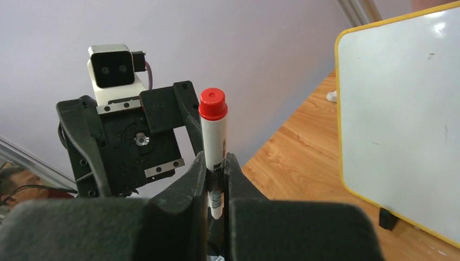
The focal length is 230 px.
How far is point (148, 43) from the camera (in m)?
0.656
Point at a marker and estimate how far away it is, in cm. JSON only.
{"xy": [213, 105], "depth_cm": 8.0}
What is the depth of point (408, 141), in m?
0.304
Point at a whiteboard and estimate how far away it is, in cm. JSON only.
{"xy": [398, 62], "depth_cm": 29.3}
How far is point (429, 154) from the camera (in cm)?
28.4
